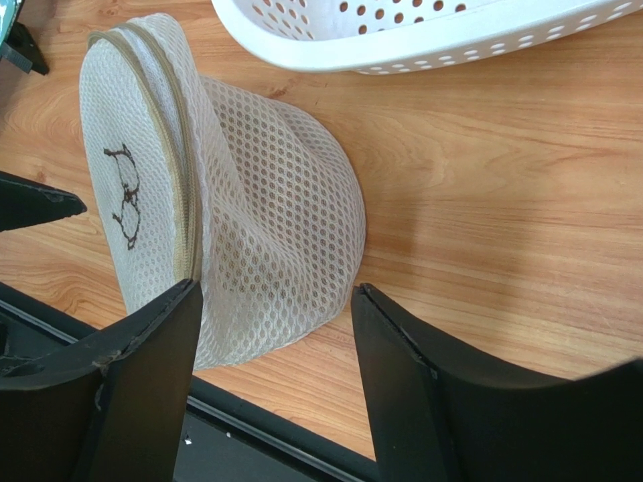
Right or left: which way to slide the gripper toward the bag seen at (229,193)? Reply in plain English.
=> For alignment with the bag seen at (229,193), the direction of travel is left.
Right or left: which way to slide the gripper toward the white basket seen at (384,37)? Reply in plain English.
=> For alignment with the white basket seen at (384,37), the direction of travel is right.
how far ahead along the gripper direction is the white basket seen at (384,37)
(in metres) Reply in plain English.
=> The approach-axis offset between the TCP and the white basket seen at (384,37) is 0.079 m.
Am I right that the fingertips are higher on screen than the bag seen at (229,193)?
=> No.
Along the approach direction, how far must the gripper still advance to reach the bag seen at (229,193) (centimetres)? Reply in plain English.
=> The gripper's remaining advance to be level with the bag seen at (229,193) is 4.0 cm.
